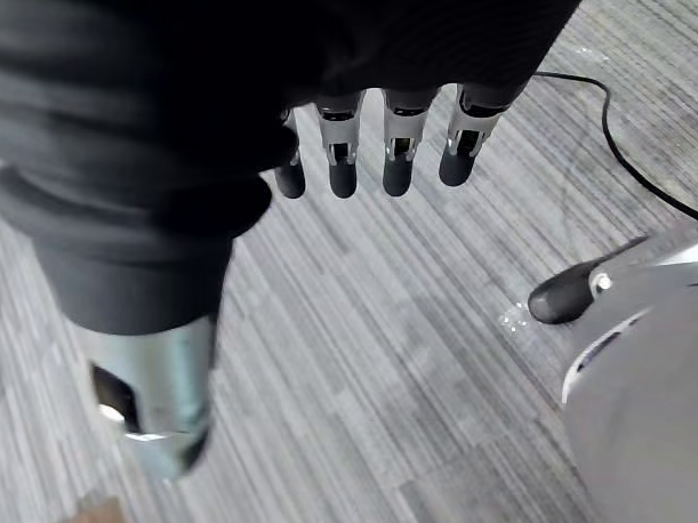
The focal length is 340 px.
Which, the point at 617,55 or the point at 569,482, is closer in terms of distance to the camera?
the point at 569,482

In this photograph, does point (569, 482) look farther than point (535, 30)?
Yes

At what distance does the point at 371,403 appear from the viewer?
63.5 centimetres

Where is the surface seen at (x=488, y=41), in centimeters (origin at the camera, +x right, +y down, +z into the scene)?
(2.9, -4.6, 7.4)

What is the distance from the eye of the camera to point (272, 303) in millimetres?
746

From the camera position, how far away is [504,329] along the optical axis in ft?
1.944

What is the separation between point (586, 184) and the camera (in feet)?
1.975

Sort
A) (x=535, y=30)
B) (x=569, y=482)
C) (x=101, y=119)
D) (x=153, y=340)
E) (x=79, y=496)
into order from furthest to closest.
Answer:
(x=79, y=496) → (x=569, y=482) → (x=153, y=340) → (x=535, y=30) → (x=101, y=119)

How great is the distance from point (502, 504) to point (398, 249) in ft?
1.483

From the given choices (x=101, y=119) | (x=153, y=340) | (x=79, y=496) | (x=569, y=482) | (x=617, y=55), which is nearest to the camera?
(x=101, y=119)

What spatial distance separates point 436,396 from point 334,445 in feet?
0.695

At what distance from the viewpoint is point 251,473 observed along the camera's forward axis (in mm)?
674

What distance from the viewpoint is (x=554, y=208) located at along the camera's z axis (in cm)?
60.8

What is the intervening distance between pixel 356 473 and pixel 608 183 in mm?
657

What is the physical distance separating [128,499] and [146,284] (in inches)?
37.72

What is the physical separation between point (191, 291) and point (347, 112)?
0.366 feet

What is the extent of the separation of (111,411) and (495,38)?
0.456 ft

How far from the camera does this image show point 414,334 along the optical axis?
0.637 metres

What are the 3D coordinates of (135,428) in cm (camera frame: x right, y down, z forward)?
(-6.7, 5.3, 10.8)

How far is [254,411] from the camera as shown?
69.8 cm

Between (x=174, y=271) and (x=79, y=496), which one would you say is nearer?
(x=174, y=271)

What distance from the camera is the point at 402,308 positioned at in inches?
25.72

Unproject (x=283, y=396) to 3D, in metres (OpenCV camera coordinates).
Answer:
(-0.130, 0.270, 0.688)
